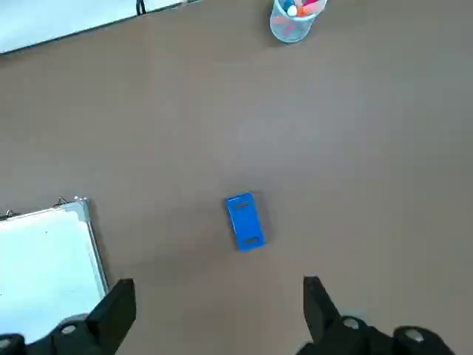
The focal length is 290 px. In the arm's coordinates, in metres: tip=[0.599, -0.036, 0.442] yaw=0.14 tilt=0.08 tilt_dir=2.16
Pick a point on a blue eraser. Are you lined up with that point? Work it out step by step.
Blue eraser: at (240, 206)
Spot straight below the gripper: (241, 198)
Offset right in the picture: about -0.001 m
Offset up in the picture: about -0.016 m
Picture right, in the arm's axes = (cos(yaw), sin(yaw)) = (cos(0.14), sin(0.14)) = (0.990, 0.140)
Picture up, in the arm's axes = (-sin(yaw), cos(yaw)) = (-0.140, 0.990)
Move = offset right * picture right + offset up * picture up = -0.001 * (0.990, 0.140) + (-0.016) * (-0.140, 0.990) = (0.001, -0.016) m
New position = tip + move = (0.599, -0.036) + (0.001, -0.016) = (0.600, -0.052) m
Distance to move = sqrt(0.001^2 + (-0.016)^2) = 0.016 m
Lined up (within 0.02 m)? 0.016 < 0.02, so yes
